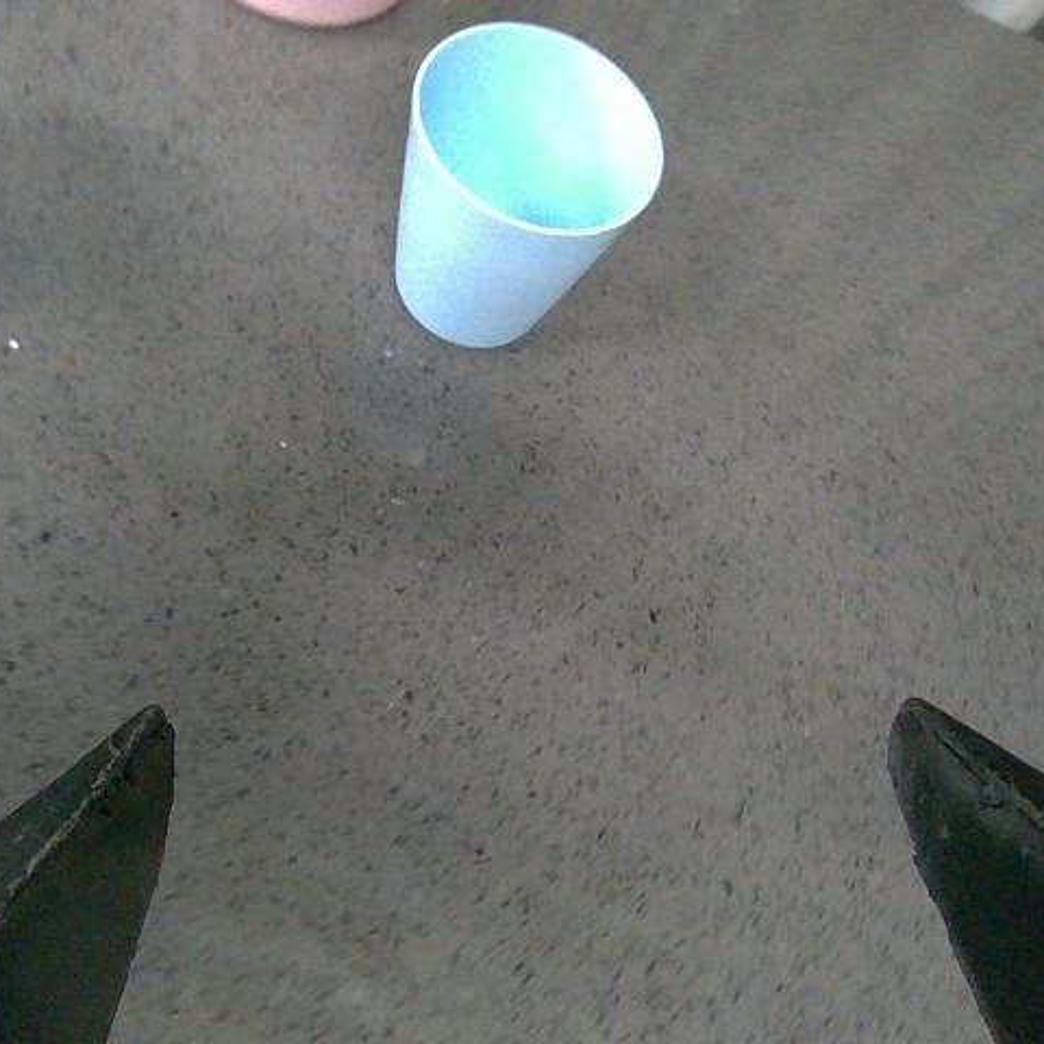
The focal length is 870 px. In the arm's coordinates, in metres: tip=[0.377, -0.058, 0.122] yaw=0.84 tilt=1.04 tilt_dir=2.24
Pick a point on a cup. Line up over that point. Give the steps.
Cup: pixel (536, 151)
Going straight down, the gripper lands at: (307, 879)
Error right in the picture: about 0.043 m
Error up in the picture: about 0.222 m
Picture right, in the arm's axes = (cos(yaw), sin(yaw)) = (cos(0.84), sin(0.84)) = (0.667, 0.745)
Picture up, in the arm's axes = (-sin(yaw), cos(yaw)) = (-0.745, 0.667)
Move = error right * picture right + error up * picture up = 0.043 * (0.667, 0.745) + 0.222 * (-0.745, 0.667) = (-0.137, 0.180) m
New position = tip + move = (0.377, -0.058) + (-0.137, 0.180) = (0.240, 0.122) m
Length of the move = sqrt((-0.137)^2 + 0.180^2) = 0.226 m
Already lined up (within 0.02 m)? 0.226 >= 0.02, so no
